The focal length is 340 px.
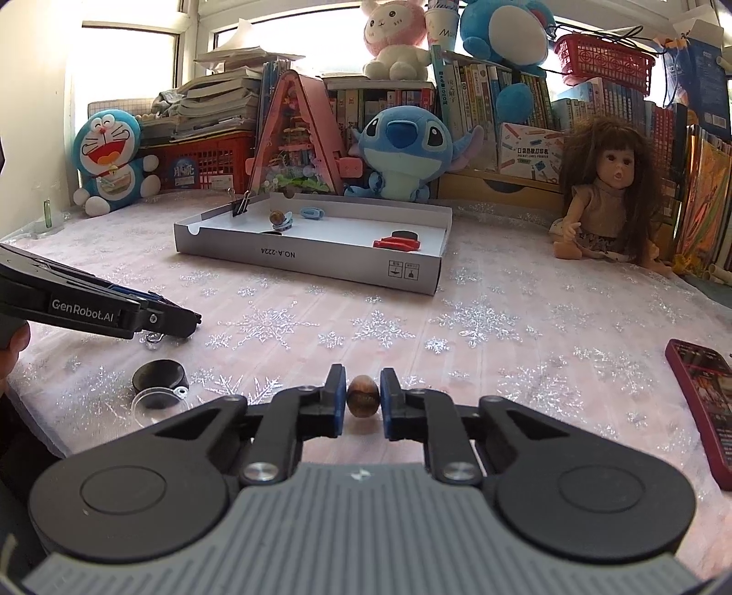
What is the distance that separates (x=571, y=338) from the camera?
0.237m

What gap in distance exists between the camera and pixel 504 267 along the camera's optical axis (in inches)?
14.51

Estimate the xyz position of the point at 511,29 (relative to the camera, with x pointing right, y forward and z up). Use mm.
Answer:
(290, 468, 507)

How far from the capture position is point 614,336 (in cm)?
23.8

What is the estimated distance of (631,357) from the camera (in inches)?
8.25

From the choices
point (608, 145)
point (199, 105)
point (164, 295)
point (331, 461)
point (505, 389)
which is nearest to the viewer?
point (331, 461)

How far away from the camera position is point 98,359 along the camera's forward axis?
0.184 metres

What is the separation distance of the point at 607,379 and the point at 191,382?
27.6 cm

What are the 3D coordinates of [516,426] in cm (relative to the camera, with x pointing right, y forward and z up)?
(3.6, 7.0, -3.2)

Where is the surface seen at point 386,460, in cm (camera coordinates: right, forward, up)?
(1.2, 14.5, -7.9)

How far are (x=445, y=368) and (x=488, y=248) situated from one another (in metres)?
0.266

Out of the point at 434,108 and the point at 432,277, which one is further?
the point at 434,108

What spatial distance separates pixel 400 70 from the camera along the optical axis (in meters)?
0.562

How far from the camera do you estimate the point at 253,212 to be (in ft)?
1.668

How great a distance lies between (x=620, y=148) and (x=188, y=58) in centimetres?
113.4

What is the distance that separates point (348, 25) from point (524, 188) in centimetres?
59.6

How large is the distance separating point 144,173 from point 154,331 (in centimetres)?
70.0

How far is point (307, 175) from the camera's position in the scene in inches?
21.49

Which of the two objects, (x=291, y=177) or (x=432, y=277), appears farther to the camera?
(x=291, y=177)

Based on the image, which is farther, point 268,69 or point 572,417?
point 268,69

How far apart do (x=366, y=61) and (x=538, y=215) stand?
524 mm

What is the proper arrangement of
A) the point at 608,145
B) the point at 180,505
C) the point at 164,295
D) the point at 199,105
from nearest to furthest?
1. the point at 180,505
2. the point at 164,295
3. the point at 608,145
4. the point at 199,105

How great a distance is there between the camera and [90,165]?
1.786ft
